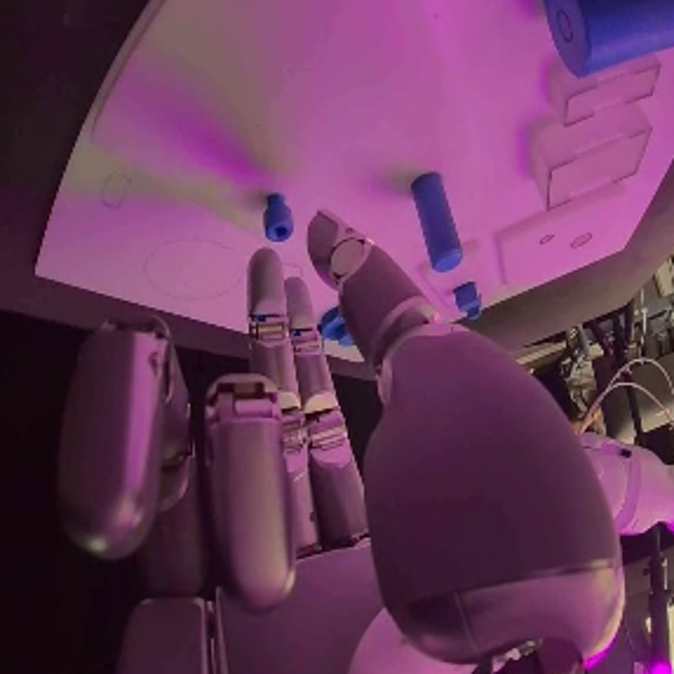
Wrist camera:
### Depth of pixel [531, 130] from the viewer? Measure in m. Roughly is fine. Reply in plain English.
Pixel [531, 130] appears at a camera distance of 0.13 m.

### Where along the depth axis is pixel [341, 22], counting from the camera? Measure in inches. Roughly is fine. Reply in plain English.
Pixel [341, 22] appears at a camera distance of 3 in.

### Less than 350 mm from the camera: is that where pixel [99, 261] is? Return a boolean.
True

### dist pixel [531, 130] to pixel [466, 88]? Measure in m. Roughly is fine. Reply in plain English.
The Euclidean distance from pixel [531, 130] to pixel [466, 88] measures 0.05 m.

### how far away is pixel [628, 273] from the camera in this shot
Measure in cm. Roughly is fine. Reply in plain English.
Relative to the camera, pixel [628, 273] sits at a depth of 37 cm.

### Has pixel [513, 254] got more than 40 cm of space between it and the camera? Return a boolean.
False

